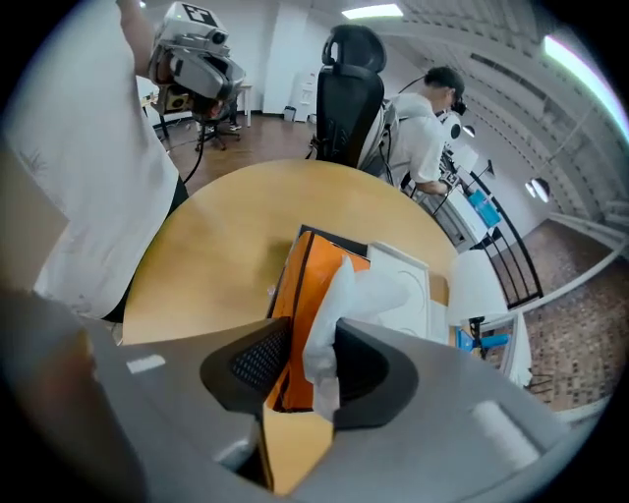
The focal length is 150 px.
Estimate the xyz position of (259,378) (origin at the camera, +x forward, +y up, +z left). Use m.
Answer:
(0.072, -0.082, 0.034)

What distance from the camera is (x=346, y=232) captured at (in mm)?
374

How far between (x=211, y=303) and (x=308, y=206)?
12.18 inches

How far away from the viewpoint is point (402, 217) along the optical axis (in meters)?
0.474

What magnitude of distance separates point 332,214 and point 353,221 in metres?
0.061

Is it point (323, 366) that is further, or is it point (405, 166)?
point (405, 166)

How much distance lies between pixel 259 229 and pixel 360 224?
263mm

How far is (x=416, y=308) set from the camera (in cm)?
22.2

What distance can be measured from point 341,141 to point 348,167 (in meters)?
0.129

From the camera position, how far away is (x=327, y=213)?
38.9 centimetres

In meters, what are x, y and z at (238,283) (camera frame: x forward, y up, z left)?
(0.251, -0.065, 0.140)

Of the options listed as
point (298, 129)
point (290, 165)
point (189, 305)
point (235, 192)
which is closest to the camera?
point (189, 305)

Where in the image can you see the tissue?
[366,294]

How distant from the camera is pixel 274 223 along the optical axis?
13.08 inches

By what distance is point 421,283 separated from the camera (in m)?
0.252

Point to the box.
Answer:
[303, 270]

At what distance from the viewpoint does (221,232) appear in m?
0.288

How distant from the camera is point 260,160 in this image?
1785mm

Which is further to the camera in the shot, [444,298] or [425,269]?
[444,298]
